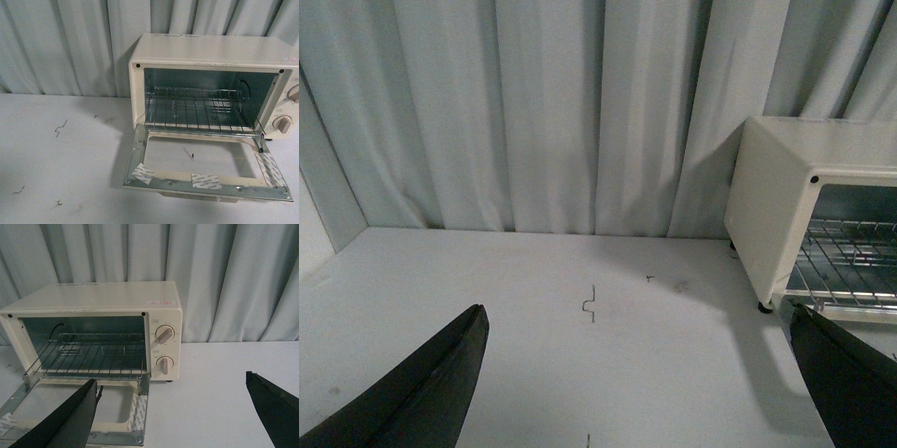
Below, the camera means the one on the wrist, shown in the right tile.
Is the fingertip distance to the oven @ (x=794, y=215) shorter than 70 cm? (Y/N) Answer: Y
